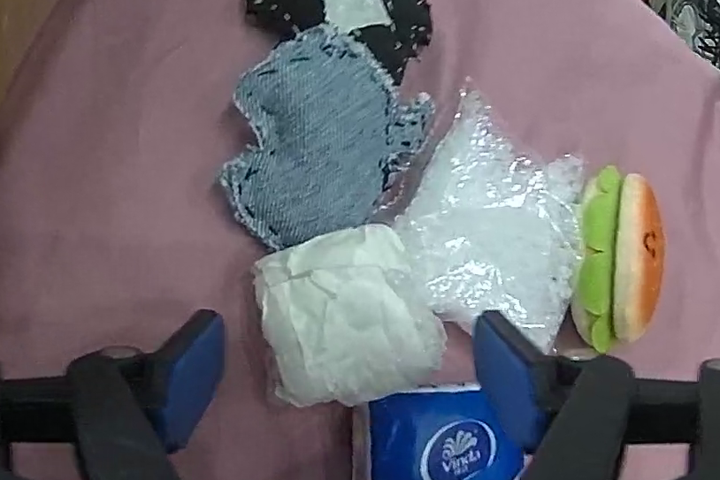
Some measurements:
the grey plush at (336,133) - width: 0.05 meters
distance from the grey plush at (336,133) to the pink bed sheet at (90,230): 0.07 meters
the pink bed sheet at (90,230) depth value: 0.16 meters
